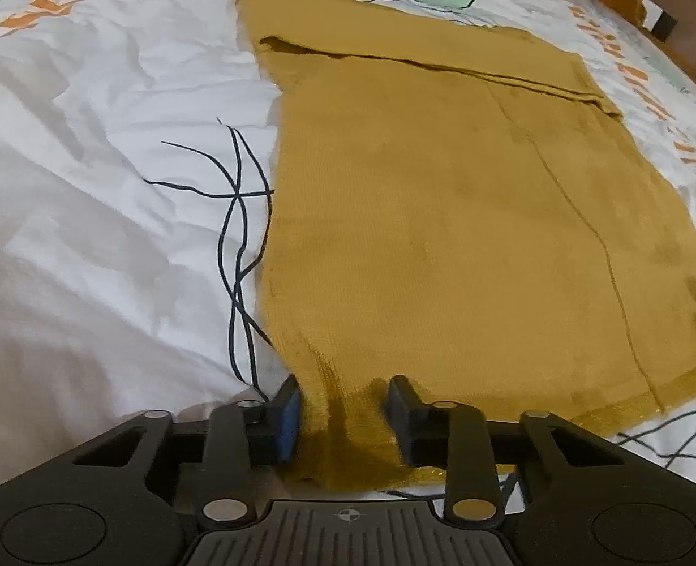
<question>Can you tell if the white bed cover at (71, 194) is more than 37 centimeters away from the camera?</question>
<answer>no</answer>
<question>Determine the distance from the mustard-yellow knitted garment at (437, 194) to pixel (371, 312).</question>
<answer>The distance is about 9.1 centimeters.</answer>
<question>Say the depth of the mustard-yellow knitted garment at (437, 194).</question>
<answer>The camera is 23.0 centimeters from the mustard-yellow knitted garment at (437, 194).</answer>
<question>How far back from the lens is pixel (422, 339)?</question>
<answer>Pixel (422, 339) sits about 17.5 centimeters away.</answer>
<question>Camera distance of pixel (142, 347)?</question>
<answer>Somewhere near 12.9 centimeters.</answer>
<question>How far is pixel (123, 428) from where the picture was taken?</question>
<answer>That's 8.3 centimeters.</answer>
